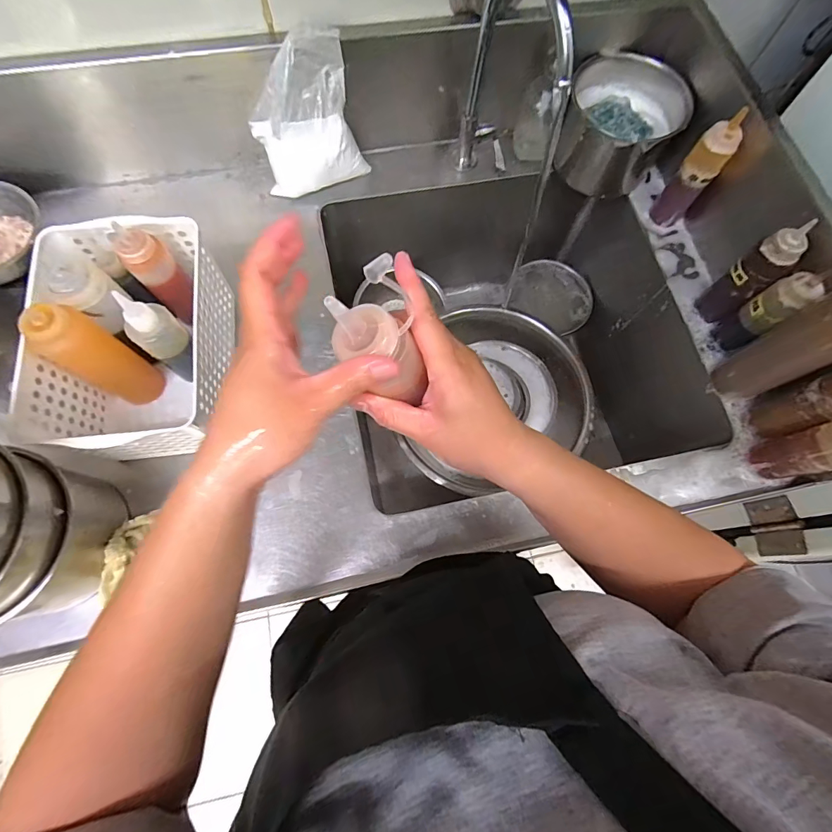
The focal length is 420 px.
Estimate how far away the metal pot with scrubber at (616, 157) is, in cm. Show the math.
Endpoints: (620, 50), (620, 196)
Actual size ≈ 23.5 cm
Size in the image = 196 − 50 = 146 px
Depth = focal length × actual size ÷ size in the image = 420 × 23.5 ÷ 146 = 67.6 cm
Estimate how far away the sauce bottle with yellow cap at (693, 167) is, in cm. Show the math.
Endpoints: (747, 106), (656, 226)
Actual size ≈ 21.7 cm
Size in the image = √((747 − 656)² + (226 − 106)²) = 151 px
Depth = focal length × actual size ÷ size in the image = 420 × 21.7 ÷ 151 = 60.4 cm
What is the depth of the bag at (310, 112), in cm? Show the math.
Endpoints: (290, 31), (326, 188)
Actual size ≈ 22.9 cm
Size in the image = √((326 − 290)² + (188 − 31)²) = 161 px
Depth = focal length × actual size ÷ size in the image = 420 × 22.9 ÷ 161 = 59.7 cm
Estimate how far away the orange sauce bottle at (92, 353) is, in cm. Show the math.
Endpoints: (21, 313), (162, 394)
Actual size ≈ 18.9 cm
Size in the image = √((162 − 21)² + (394 − 313)²) = 163 px
Depth = focal length × actual size ÷ size in the image = 420 × 18.9 ÷ 163 = 48.7 cm
